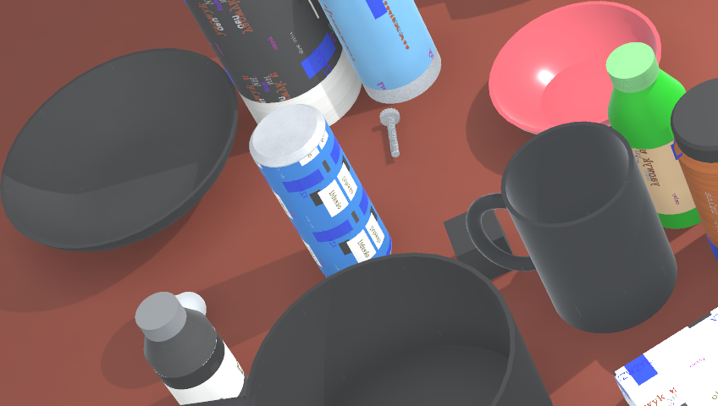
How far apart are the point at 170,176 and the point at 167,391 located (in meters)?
0.200

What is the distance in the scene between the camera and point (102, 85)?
153.4 centimetres

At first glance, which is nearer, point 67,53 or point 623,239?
point 623,239

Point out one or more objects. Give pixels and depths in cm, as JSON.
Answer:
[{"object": "bottle", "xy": [188, 352], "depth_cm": 125.9}]

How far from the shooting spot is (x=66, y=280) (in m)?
1.455

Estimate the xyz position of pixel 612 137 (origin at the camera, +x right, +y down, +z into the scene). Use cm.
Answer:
(15.5, -4.0, 120.7)

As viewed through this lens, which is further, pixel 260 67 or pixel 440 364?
pixel 260 67

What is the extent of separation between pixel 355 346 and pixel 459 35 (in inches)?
12.12

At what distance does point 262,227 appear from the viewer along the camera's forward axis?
1416 millimetres

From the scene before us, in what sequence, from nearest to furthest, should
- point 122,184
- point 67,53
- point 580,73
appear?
point 580,73 → point 122,184 → point 67,53

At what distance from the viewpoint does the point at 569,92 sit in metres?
1.386

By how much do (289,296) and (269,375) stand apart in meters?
0.152

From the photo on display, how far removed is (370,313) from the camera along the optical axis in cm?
125.5

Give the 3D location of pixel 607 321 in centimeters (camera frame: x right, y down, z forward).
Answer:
(15.5, 7.4, 123.5)

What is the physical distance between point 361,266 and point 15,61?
0.536m

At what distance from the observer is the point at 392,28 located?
1399 millimetres

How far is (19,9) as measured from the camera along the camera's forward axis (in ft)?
5.556

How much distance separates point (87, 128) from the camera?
1.532m
